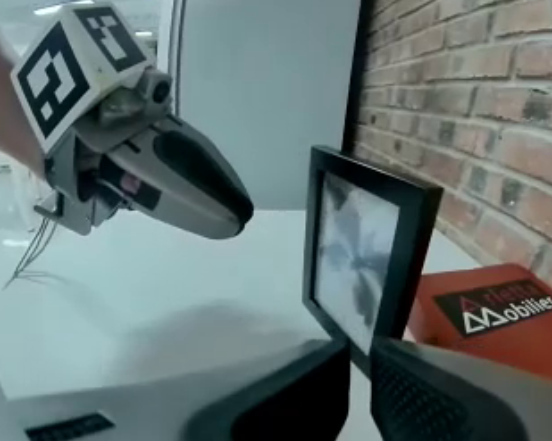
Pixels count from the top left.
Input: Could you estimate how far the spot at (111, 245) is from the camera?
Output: It's 37.7 centimeters away.
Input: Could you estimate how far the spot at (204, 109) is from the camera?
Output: It's 75.4 centimeters away.
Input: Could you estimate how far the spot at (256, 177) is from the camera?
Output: It's 84.1 centimeters away.
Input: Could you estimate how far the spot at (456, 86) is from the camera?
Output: It's 34.7 centimeters away.
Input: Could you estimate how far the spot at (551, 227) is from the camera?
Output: It's 19.2 centimeters away.
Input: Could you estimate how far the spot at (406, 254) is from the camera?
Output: It's 13.3 centimeters away.
